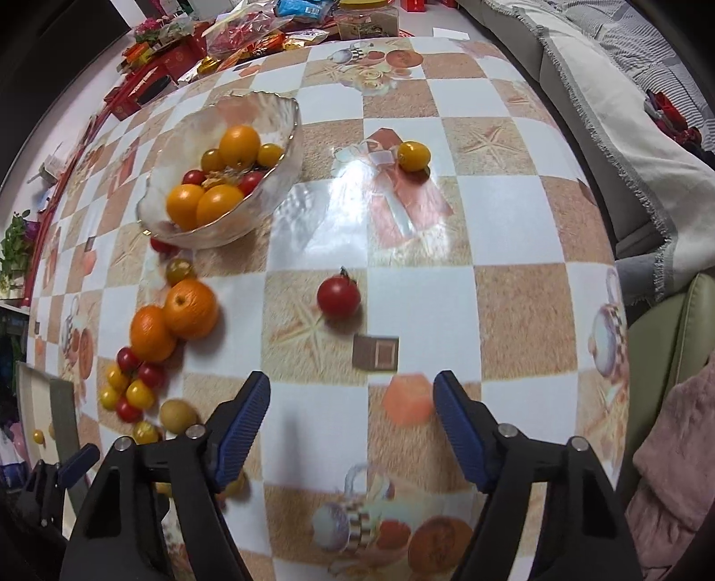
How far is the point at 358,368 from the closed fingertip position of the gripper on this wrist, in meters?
0.017

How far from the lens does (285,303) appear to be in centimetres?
16.0

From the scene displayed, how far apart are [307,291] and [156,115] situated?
38.0 cm

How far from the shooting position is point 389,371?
0.144 meters

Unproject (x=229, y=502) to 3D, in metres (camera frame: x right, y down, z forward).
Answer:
(-0.082, 0.133, 0.136)

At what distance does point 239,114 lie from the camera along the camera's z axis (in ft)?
0.534

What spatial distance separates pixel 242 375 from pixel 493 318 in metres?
0.150

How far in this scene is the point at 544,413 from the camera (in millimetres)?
120

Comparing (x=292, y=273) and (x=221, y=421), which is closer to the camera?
(x=221, y=421)

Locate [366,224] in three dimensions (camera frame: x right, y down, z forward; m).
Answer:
(0.010, -0.049, 0.164)

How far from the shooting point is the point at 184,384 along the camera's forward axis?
15.7 centimetres

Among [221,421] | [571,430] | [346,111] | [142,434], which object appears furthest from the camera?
[346,111]

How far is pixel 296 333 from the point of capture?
155 millimetres

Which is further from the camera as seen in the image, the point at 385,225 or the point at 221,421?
the point at 385,225

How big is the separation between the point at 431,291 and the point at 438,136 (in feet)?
0.407

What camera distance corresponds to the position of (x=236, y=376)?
0.505ft

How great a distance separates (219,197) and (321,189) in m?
0.069

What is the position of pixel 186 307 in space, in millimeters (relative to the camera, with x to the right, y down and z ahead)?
(-94, 2, 137)

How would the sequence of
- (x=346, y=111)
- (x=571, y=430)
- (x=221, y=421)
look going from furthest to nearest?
(x=346, y=111) → (x=571, y=430) → (x=221, y=421)

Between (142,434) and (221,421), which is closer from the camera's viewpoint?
(221,421)

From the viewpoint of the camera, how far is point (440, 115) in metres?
0.177

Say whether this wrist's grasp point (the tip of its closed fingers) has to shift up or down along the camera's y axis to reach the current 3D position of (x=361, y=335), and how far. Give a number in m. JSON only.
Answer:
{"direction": "up", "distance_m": 0.020}

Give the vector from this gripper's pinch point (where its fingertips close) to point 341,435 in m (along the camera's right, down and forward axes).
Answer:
(-0.007, 0.035, 0.010)

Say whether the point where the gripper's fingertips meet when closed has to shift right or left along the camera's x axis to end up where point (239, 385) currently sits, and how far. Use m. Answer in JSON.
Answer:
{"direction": "left", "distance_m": 0.069}

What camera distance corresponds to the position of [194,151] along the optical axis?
170 millimetres

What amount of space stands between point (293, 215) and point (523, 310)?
155 millimetres

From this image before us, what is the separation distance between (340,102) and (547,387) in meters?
0.266
